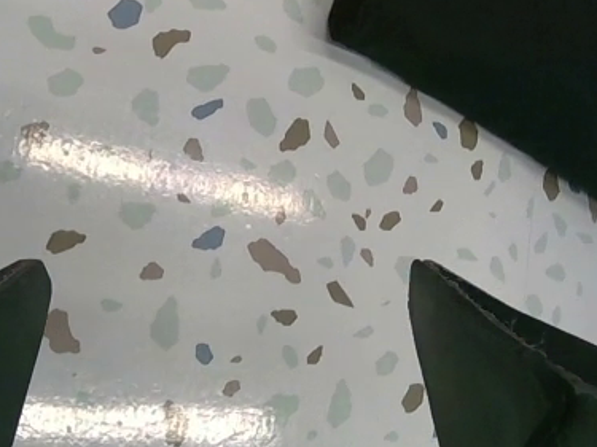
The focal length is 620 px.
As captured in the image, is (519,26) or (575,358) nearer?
(575,358)

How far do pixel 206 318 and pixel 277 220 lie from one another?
55mm

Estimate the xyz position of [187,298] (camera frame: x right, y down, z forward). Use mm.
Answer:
(-48, 32, 267)

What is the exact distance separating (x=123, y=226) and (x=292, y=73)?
0.355 ft

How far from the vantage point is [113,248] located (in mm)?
251

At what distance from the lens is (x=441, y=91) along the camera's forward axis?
0.317 metres

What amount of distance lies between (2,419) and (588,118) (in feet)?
1.040

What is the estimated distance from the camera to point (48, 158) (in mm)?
238

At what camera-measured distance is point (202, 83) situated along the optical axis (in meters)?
0.271

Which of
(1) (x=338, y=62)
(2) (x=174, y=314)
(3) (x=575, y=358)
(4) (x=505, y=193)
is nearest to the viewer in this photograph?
(3) (x=575, y=358)

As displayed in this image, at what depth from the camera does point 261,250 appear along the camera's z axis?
0.285m

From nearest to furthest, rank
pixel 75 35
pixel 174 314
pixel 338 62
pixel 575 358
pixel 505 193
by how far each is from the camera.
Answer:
1. pixel 575 358
2. pixel 75 35
3. pixel 174 314
4. pixel 338 62
5. pixel 505 193

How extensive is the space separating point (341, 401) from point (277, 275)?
2.74 inches

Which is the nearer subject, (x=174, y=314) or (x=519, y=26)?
(x=174, y=314)

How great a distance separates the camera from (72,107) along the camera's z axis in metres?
0.243

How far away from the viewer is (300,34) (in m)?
0.296

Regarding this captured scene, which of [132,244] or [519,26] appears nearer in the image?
[132,244]

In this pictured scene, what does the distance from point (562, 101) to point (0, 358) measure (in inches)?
11.80

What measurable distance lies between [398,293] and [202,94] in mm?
141

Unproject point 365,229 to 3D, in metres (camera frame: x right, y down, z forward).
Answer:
(0.033, 0.003, 0.313)

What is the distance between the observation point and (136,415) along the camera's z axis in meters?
0.256

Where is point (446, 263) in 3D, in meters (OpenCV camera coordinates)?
(0.078, 0.021, 0.339)

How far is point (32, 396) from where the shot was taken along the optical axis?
0.774 ft
